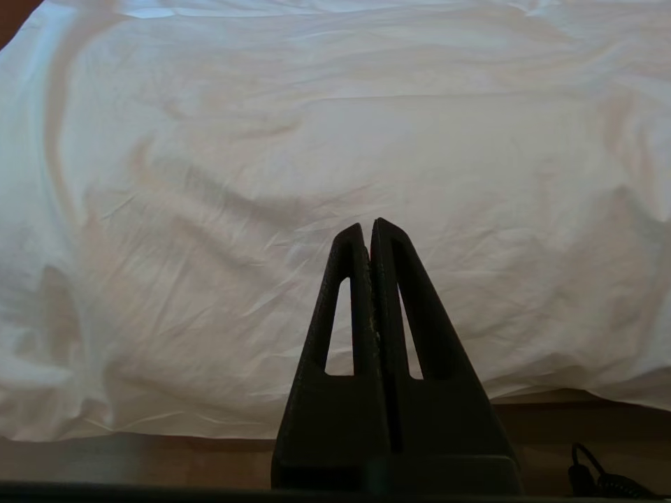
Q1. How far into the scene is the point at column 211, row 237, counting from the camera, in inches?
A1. 14.1 inches

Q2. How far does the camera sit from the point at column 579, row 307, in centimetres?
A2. 34.5 centimetres

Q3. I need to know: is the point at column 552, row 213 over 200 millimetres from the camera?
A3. Yes

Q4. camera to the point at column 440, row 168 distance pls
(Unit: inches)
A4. 13.8 inches

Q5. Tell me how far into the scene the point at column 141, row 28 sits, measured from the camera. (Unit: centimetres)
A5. 55.7 centimetres

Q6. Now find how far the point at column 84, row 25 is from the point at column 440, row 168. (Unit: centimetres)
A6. 46.0 centimetres

